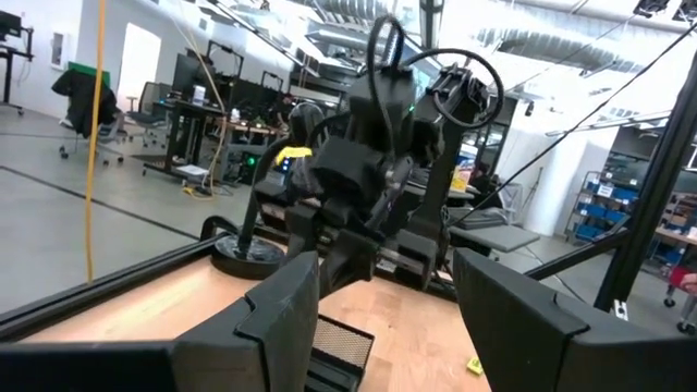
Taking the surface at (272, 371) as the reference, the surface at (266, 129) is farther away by 457.4 cm.
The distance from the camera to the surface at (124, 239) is 246.6 cm.
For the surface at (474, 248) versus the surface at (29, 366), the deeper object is the surface at (474, 248).
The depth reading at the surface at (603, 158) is 444.8 cm.
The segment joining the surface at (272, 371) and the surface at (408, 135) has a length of 31.2 cm.
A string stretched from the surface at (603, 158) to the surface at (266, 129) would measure 435.9 cm.
